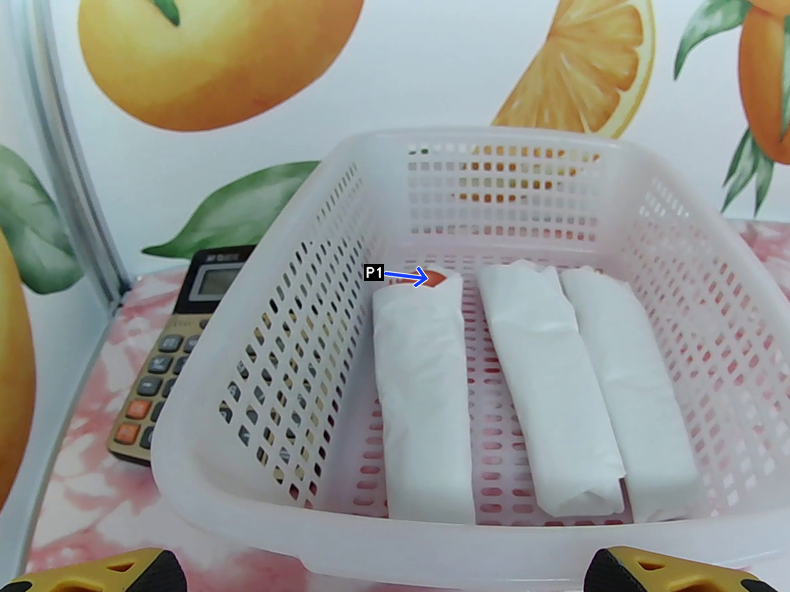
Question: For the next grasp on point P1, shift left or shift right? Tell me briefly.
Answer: To reach point P1, the hand has to go right.

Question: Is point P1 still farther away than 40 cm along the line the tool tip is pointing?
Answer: nope

